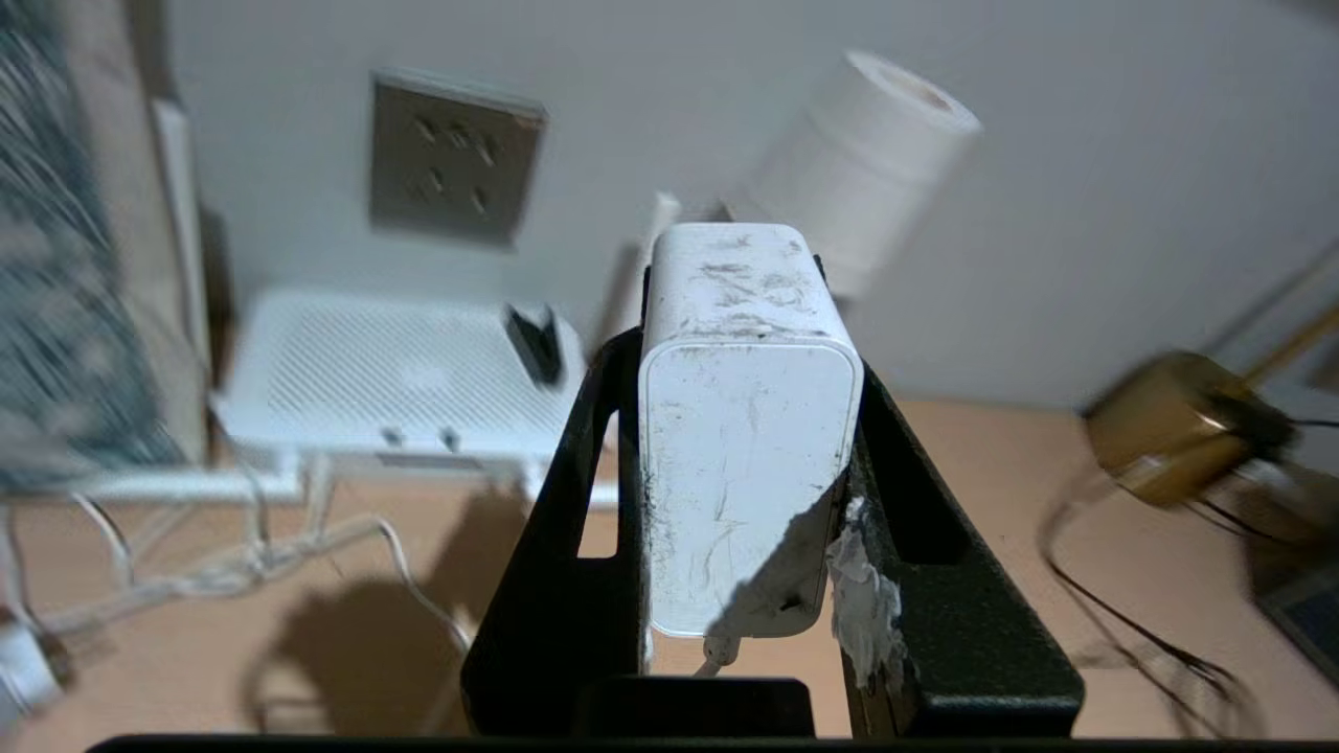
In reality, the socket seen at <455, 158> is 86 millimetres wide.
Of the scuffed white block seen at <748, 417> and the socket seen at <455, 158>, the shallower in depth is the scuffed white block.
